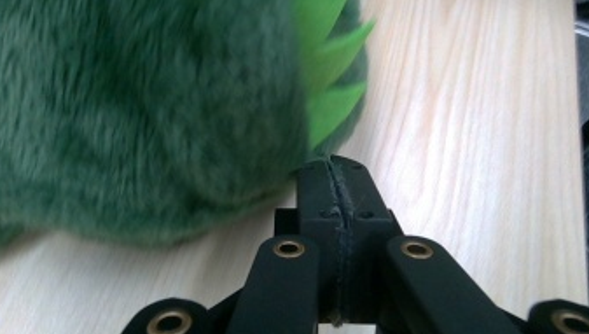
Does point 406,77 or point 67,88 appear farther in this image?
point 406,77

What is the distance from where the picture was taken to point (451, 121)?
15.9 cm

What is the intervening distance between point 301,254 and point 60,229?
0.083m

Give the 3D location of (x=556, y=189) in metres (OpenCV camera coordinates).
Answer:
(0.107, 0.009, 0.153)

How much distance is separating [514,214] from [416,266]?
0.101 meters

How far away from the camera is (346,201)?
84 millimetres

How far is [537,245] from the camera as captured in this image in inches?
5.57

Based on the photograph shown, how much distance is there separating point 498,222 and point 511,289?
0.024 meters

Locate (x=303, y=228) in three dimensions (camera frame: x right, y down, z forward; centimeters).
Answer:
(0.2, 1.3, 7.8)

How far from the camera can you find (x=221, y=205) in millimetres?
116

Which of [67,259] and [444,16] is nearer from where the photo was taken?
[67,259]

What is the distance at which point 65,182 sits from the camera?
106 mm

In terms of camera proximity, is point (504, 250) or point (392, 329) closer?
point (392, 329)

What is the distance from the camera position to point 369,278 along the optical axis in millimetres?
79

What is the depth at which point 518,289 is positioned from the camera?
13.4 cm

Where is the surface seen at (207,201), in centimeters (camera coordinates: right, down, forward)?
(-2.6, 1.0, 11.4)

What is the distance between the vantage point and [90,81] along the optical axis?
0.324ft

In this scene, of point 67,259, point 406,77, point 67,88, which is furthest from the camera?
point 406,77

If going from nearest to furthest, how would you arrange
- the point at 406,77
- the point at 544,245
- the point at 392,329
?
the point at 392,329, the point at 544,245, the point at 406,77

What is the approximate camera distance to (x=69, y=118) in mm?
101

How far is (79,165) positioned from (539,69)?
19.6 cm

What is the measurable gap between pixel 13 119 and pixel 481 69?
180 millimetres

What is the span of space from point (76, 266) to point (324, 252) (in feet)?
0.282
